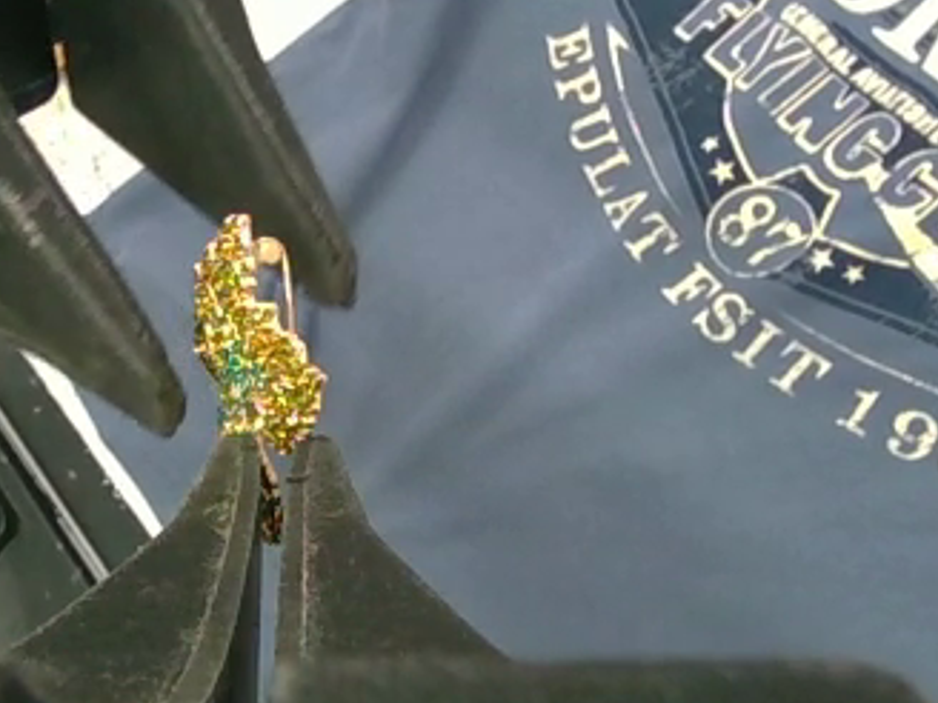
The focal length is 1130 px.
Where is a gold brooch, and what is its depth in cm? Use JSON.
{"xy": [273, 392], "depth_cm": 14.6}
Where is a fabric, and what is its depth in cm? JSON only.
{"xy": [773, 150], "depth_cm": 39.4}
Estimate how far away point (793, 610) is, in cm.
35.1
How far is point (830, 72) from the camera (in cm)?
39.0
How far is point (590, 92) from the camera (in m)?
0.44
